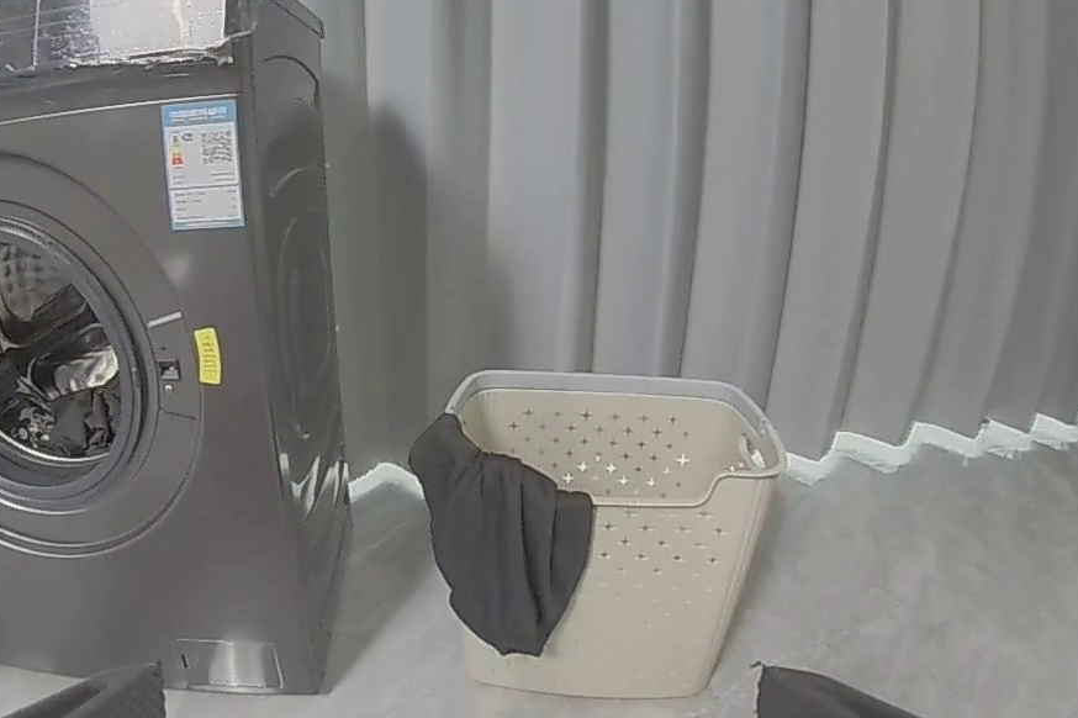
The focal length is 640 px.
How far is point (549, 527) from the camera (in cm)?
64.2
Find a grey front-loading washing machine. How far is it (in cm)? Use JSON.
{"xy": [63, 330], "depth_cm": 89.7}
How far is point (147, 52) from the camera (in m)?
0.48
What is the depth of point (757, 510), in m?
0.64
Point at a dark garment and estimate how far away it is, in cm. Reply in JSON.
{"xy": [506, 533], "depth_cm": 63.5}
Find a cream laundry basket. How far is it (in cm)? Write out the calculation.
Location: (680, 462)
Edges: (604, 696), (618, 376)
Apparent span = sqrt((618 - 604)^2 + (696 - 376)^2) = 320 px
Real span: about 42.9 cm
Depth = focal length * real span / apparent span = 640 * 42.9 / 320 = 85.8 cm
